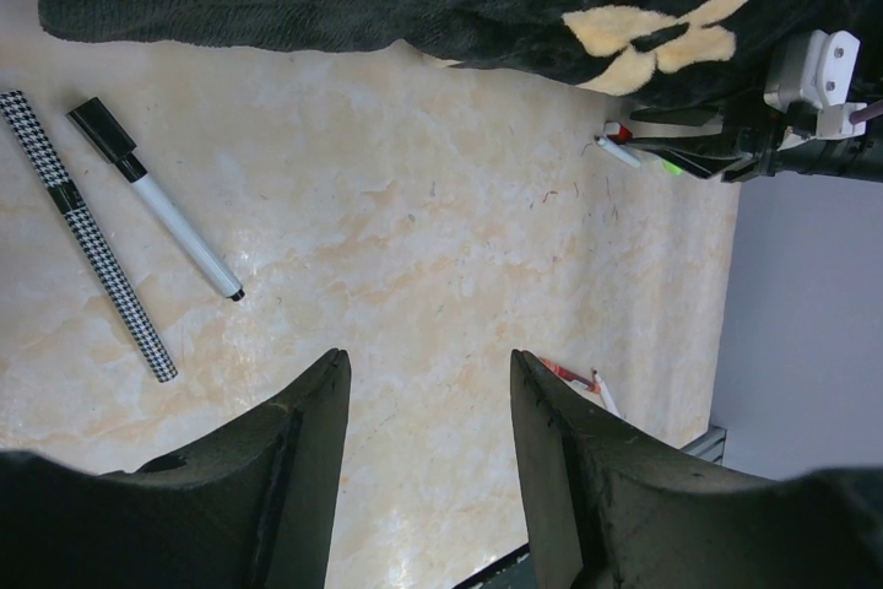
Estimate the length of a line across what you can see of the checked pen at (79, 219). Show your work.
Physical size ≈ 12.9 cm
Opposite edges: (6, 92), (171, 378)
Size in pixels = √((171 - 6)² + (378 - 92)²) = 330 px
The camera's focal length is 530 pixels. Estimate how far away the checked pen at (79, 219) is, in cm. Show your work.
Distance from the camera = focal length × physical size / size in pixels = 530 × 12.9 / 330 = 20.7 cm
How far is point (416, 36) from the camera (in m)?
0.232
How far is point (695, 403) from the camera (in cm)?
74.6
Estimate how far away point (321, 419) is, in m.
0.106
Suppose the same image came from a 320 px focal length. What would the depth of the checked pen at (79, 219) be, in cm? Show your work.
Distance from the camera = focal length × physical size / size in pixels = 320 × 12.9 / 330 = 12.5 cm
